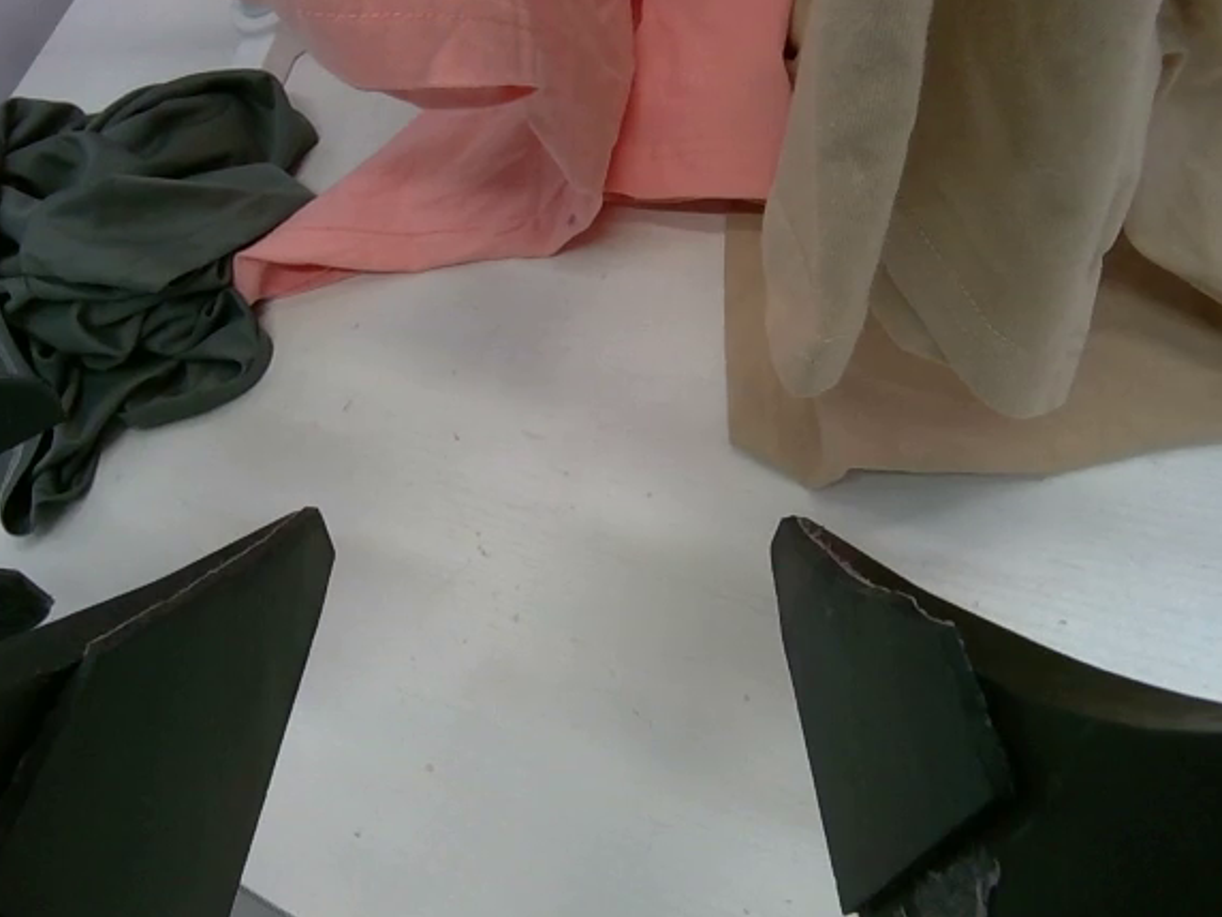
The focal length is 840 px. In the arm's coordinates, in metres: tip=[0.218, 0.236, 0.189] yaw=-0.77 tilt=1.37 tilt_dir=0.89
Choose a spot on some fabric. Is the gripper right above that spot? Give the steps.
Fabric: at (67, 244)
Going straight down, the gripper lands at: (740, 697)
Error right in the image ≈ -0.292 m
Error up in the image ≈ 0.211 m
Image right, in the arm's axes = (cos(yaw), sin(yaw)) = (cos(-0.77), sin(-0.77)) = (0.718, -0.696)
Image up, in the arm's axes = (-sin(yaw), cos(yaw)) = (0.696, 0.718)
Move = error right × image right + error up × image up = -0.292 × (0.718, -0.696) + 0.211 × (0.696, 0.718) = (-0.063, 0.355) m
New position = tip + move = (0.218, 0.236) + (-0.063, 0.355) = (0.155, 0.591) m
Length of the move = √((-0.063)² + 0.355²) = 0.361 m
Lined up (within 0.02 m)? 0.361 ≥ 0.02, so no
